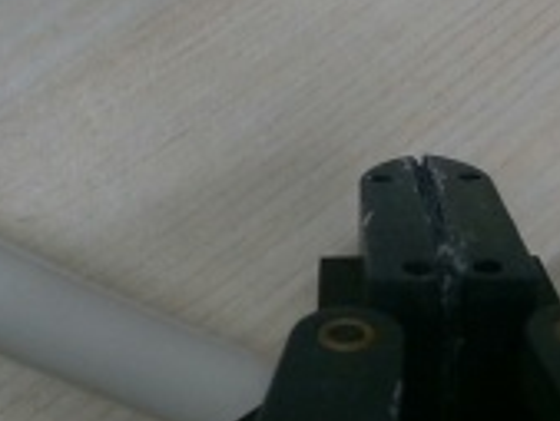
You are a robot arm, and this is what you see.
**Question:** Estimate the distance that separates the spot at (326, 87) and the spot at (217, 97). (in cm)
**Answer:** 2.0 centimetres

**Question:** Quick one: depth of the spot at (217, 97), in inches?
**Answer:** 5.0 inches

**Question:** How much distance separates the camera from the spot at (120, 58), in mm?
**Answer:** 128 millimetres

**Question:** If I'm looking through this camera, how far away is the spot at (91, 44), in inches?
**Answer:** 5.0 inches

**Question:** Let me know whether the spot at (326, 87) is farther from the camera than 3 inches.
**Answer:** yes

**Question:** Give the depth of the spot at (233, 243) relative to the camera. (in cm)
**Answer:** 12.7 centimetres

